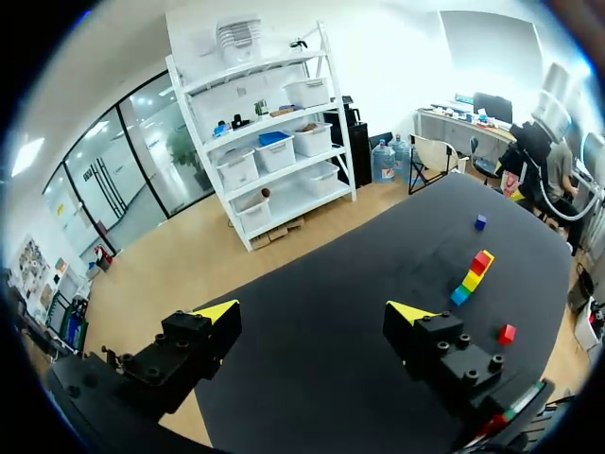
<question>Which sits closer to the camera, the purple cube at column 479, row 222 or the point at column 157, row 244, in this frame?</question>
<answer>The purple cube at column 479, row 222.</answer>
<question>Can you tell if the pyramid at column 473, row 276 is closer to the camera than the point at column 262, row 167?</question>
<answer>Yep.</answer>
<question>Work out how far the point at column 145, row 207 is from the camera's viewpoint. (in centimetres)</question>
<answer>229.9 centimetres.</answer>
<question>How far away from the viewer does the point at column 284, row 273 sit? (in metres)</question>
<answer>0.493 metres.</answer>
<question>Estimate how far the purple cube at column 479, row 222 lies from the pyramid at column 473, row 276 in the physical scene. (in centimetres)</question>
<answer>28.3 centimetres.</answer>
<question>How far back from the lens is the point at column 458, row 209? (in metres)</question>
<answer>0.533 metres.</answer>
